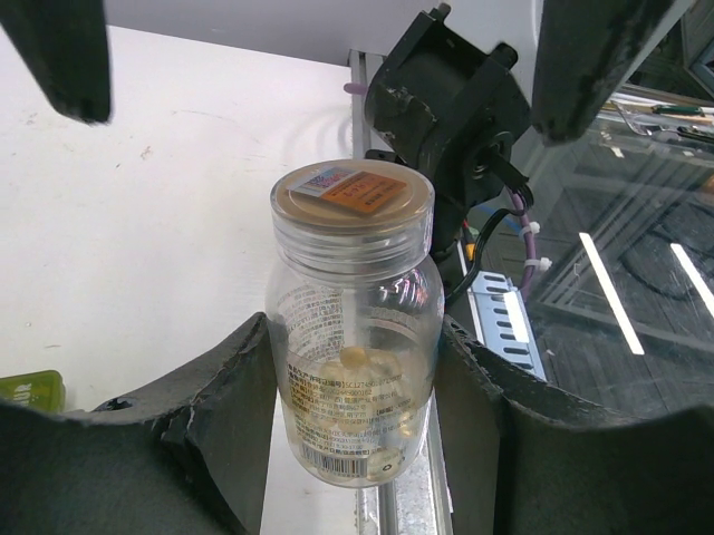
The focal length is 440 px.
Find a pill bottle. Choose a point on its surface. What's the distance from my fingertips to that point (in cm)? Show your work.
Where the fingertips would meet: pixel (357, 324), depth: about 14.9 cm
Pill bottle: pixel (355, 295), depth: about 10.2 cm
Forward = object depth - fingertip depth = 10.2 - 14.9 = -4.7 cm
Right of the fingertips: about -0.1 cm
Down from the fingertips: about -1.2 cm
Distance = sqrt(forward^2 + right^2 + down^2) = sqrt((-4.7)^2 + (-0.1)^2 + (-1.2)^2) = 4.9 cm
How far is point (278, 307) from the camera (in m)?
0.113
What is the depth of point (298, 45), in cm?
52.6
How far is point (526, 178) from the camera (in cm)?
23.4
